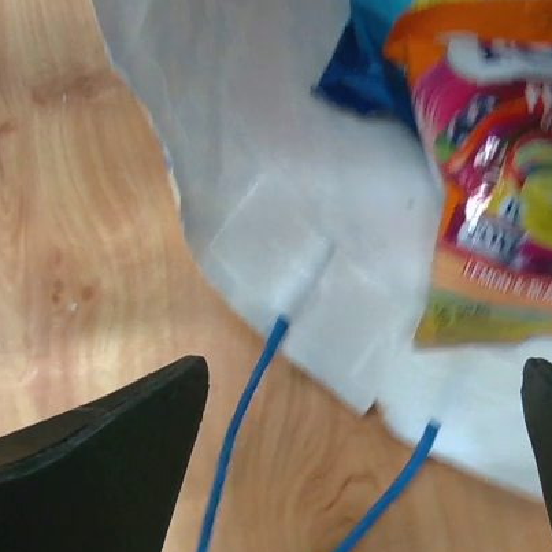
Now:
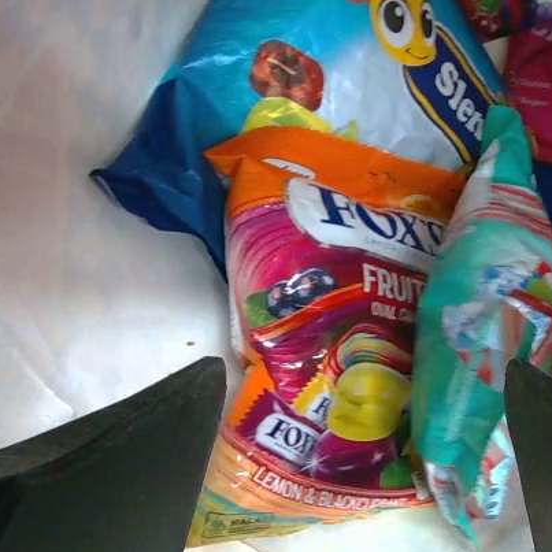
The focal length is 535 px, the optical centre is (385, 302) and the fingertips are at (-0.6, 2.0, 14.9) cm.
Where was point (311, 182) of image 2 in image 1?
[473, 40]
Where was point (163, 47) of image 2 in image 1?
out of view
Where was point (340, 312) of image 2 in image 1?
[507, 129]
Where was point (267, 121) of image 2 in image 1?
[417, 7]
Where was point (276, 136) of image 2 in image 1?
[429, 15]
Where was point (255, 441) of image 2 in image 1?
[458, 244]
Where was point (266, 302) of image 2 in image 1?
[446, 139]
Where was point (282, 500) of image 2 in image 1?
[495, 295]
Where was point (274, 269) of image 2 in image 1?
[447, 111]
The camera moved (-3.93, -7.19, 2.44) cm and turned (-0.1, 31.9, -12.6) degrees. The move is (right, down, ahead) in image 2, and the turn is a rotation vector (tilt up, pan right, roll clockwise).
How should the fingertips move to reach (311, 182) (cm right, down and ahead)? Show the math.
In image 1: (473, 40)
Lens distortion: small
Corrected for the turn = (473, 40) rotated by (0.1, -31.9, 12.6) degrees = (226, 22)
Shift in y = 22 - 182 = -160 px
Pixels from centre = 22 - 302 = -280 px
Depth = (focal length × move down - pixels from centre × move ahead) / shift = (535 × (-7.19) - (-280) × 2.44) / (-160) = (-3846.65 - (-683.2)) / (-160) = -3163.45 / (-160) = 19.8 cm
Right of the camera = (x - centre x) × depth / focal length = (311 - 385) × 19.8 / 535 = -2.7 cm
Down from the camera = (y - centre y) × depth / focal length = (182 - 302) × 19.8 / 535 = -4.4 cm
Offset = (right, down, depth) - fingertips = (-2.7, -4.4, 19.8) - (-0.6, 2.0, 14.9) = (-2.1, -6.4, 4.9) cm
If I closed now, would that point be between the fingertips? no
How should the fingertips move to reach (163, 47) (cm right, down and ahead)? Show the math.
In image 1: out of view, so can't triangulate
Estimated depth ≈ 20.0 cm
Right of the camera ≈ -8.4 cm
Down from the camera ≈ -9.7 cm
Offset = (right, down, depth) - fingertips = (-8.4, -9.7, 20.0) - (-0.6, 2.0, 14.9) = (-7.8, -11.7, 5.1) cm
If I closed now, would that point be between the fingertips? no
